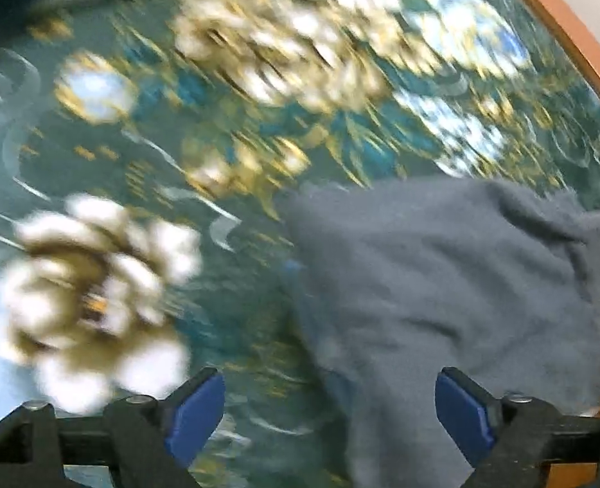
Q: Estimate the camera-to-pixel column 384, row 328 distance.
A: approx. 0.237m
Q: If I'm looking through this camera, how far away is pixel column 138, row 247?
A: approx. 0.351m
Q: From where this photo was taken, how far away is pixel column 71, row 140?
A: approx. 0.372m
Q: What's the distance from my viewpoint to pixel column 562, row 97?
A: approx. 0.595m
